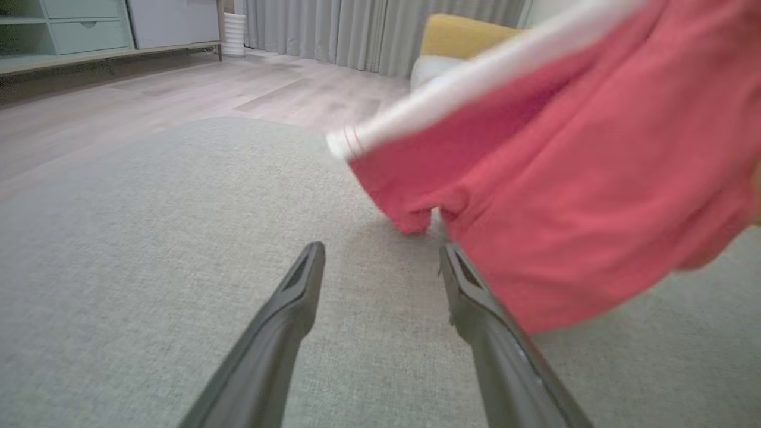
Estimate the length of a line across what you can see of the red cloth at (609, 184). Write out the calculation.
True size ≈ 12.3 cm
Edges: (546, 66), (659, 278)
Size in pixels = √((659 − 546)² + (278 − 66)²) = 240 px
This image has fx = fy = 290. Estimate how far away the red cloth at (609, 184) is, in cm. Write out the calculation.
Distance from the camera = focal length × true size ÷ size in pixels = 290 × 12.3 ÷ 240 = 14.9 cm
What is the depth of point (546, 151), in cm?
15.1
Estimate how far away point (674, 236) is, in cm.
13.2
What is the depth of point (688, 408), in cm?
16.2
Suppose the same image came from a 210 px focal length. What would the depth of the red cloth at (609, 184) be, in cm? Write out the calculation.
Distance from the camera = focal length × true size ÷ size in pixels = 210 × 12.3 ÷ 240 = 10.8 cm
